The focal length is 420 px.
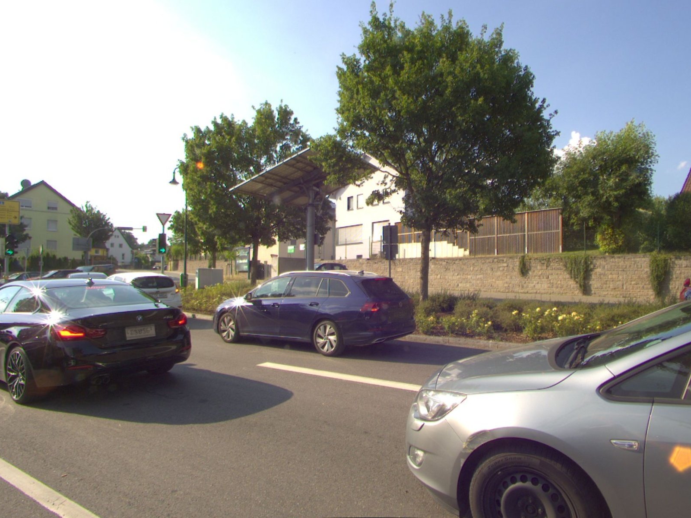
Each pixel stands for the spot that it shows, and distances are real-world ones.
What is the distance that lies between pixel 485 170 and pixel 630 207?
50.9 ft

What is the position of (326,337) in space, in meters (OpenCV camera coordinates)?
(-0.33, 1.33, 7.49)

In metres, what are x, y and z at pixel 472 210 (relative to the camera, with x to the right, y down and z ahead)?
(3.19, -1.16, 10.46)

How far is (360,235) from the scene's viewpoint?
41.8 metres

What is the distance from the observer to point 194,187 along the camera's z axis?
16.8 meters

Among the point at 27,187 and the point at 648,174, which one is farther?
the point at 27,187

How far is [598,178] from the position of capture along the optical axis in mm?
19894

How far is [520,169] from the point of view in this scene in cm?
934

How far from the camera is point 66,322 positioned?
16.5 ft

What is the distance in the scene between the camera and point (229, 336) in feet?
29.9

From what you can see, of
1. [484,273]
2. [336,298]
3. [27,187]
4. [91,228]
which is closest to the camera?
[336,298]

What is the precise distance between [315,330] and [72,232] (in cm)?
6846

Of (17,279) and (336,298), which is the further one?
(17,279)

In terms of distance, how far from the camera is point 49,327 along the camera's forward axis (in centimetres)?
481

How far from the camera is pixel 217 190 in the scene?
16617 millimetres

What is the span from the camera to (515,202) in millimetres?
10493

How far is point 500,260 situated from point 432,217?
14935 millimetres

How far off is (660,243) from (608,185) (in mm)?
3585

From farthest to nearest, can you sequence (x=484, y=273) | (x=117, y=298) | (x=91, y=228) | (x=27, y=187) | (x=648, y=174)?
(x=27, y=187)
(x=91, y=228)
(x=484, y=273)
(x=648, y=174)
(x=117, y=298)

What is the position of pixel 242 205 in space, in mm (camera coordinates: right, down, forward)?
(-4716, -2351, 19817)

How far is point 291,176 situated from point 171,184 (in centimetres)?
1110

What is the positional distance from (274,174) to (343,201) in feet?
98.4

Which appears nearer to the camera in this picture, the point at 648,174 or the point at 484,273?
the point at 648,174
